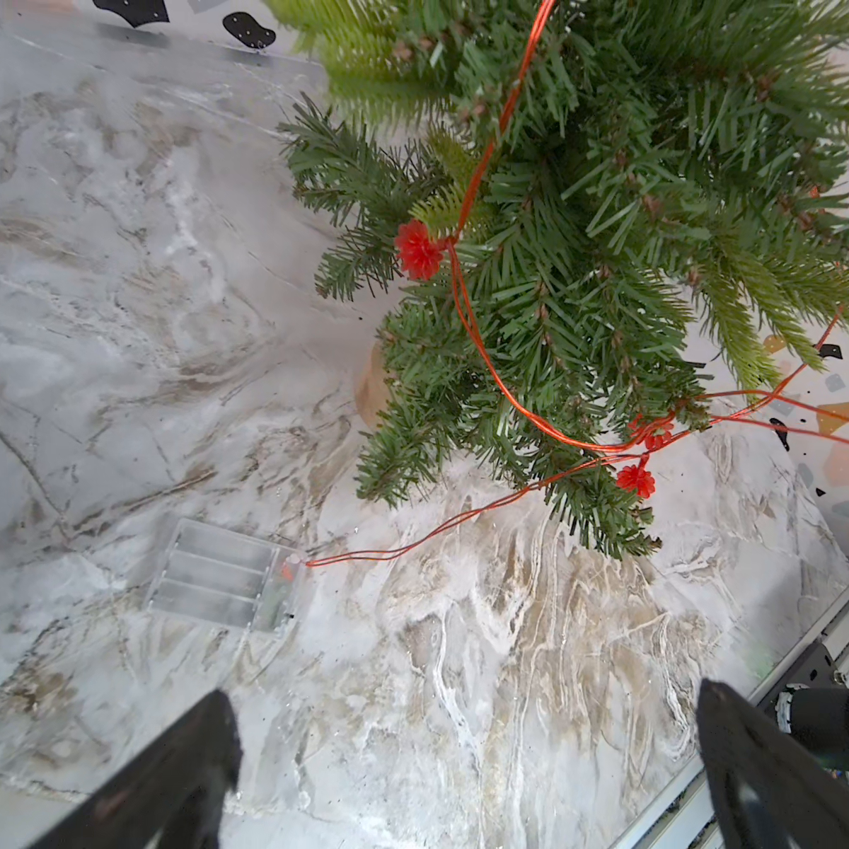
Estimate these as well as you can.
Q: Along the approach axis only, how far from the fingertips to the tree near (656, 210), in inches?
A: 3.7 inches
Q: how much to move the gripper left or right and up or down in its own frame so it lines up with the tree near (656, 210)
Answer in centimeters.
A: Right 5.5 centimeters, up 8.1 centimeters
